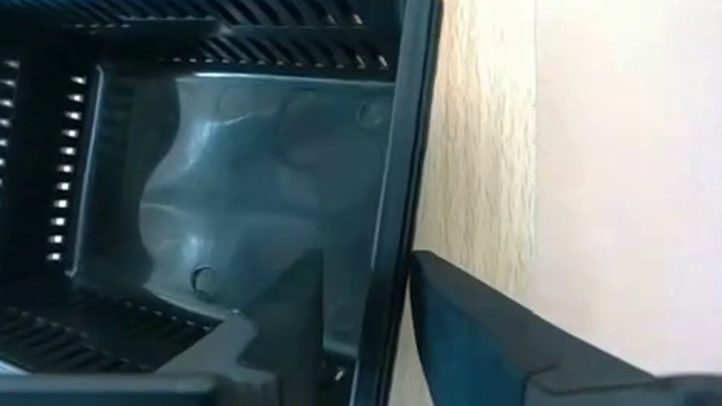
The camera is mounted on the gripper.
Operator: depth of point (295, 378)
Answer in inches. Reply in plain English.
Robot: In this image, the depth of point (295, 378) is roughly 2.7 inches.
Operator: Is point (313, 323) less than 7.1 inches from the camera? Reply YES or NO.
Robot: YES
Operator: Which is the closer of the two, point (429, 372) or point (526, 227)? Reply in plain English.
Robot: Comparing point (429, 372) and point (526, 227), the smaller distance from the camera belongs to point (429, 372).
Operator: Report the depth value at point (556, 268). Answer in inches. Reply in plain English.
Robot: The camera depth at point (556, 268) is 11.9 inches.
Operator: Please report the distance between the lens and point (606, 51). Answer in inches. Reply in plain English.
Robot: Point (606, 51) has a depth from the camera of 11.6 inches.
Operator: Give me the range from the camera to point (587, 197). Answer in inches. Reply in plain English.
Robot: In this image, the depth of point (587, 197) is roughly 11.7 inches.
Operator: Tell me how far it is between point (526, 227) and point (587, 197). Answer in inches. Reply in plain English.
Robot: Point (587, 197) lies at a distance from point (526, 227) of about 1.5 inches.
